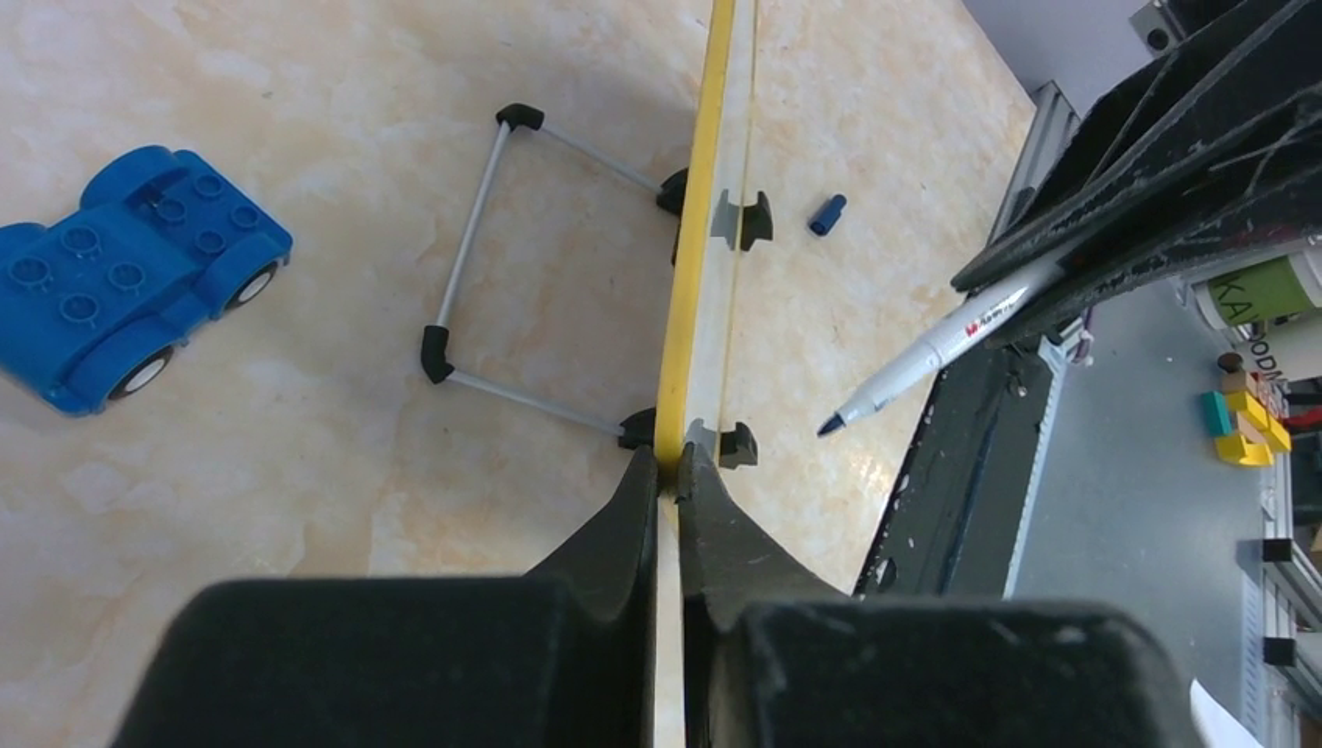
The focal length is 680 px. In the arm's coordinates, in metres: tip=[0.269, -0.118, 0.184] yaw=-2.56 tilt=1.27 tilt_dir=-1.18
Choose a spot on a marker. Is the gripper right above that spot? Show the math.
Marker: pixel (984, 312)
Going straight down, the gripper lands at: (468, 536)
Gap right in the image ≈ 0.071 m
Gap up in the image ≈ 0.039 m
Image right, in the arm's axes = (cos(yaw), sin(yaw)) = (cos(-2.56), sin(-2.56)) = (-0.836, -0.549)
Image up, in the arm's axes = (-sin(yaw), cos(yaw)) = (0.549, -0.836)
Move = gap right × image right + gap up × image up = 0.071 × (-0.836, -0.549) + 0.039 × (0.549, -0.836) = (-0.038, -0.072) m
New position = tip + move = (0.269, -0.118) + (-0.038, -0.072) = (0.231, -0.190) m
Length of the move = √((-0.038)² + (-0.072)²) = 0.081 m
Lined up (within 0.02 m)? 0.081 ≥ 0.02, so no
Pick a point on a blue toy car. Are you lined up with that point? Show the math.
Blue toy car: pixel (167, 250)
Going straight down, the gripper lands at: (468, 536)
Gap right in the image ≈ -0.122 m
Gap up in the image ≈ 0.084 m
Image right, in the arm's axes = (cos(yaw), sin(yaw)) = (cos(-2.56), sin(-2.56)) = (-0.836, -0.549)
Image up, in the arm's axes = (-sin(yaw), cos(yaw)) = (0.549, -0.836)
Move = gap right × image right + gap up × image up = -0.122 × (-0.836, -0.549) + 0.084 × (0.549, -0.836) = (0.148, -0.003) m
New position = tip + move = (0.269, -0.118) + (0.148, -0.003) = (0.417, -0.121) m
Length of the move = √(0.148² + (-0.003)²) = 0.148 m
Lined up (within 0.02 m)? 0.148 ≥ 0.02, so no
